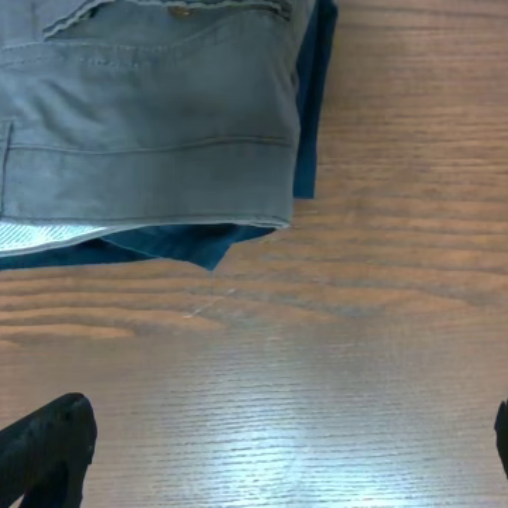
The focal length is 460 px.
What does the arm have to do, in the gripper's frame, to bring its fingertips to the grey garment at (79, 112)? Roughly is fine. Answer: left: 101 millimetres, then up: 38 millimetres, then forward: 149 millimetres
